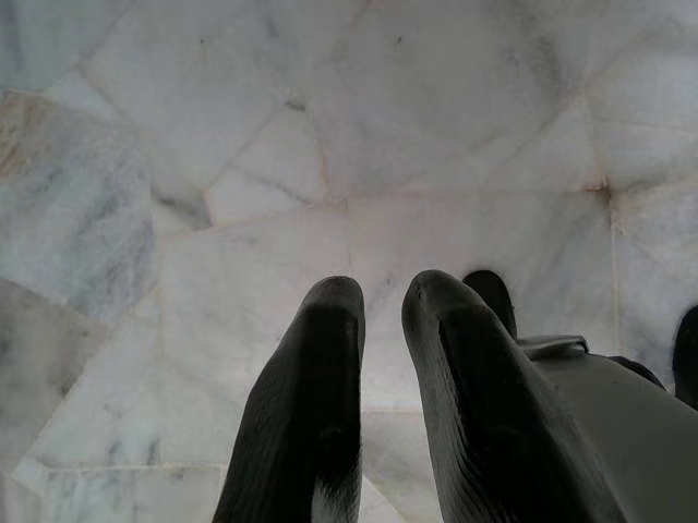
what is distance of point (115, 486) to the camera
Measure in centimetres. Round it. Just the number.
77
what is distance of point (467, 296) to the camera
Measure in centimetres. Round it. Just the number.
8
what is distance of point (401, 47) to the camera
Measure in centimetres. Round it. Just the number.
66
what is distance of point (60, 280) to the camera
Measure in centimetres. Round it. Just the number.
78
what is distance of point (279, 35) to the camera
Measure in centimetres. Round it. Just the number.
70
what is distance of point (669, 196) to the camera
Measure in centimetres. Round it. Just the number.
61
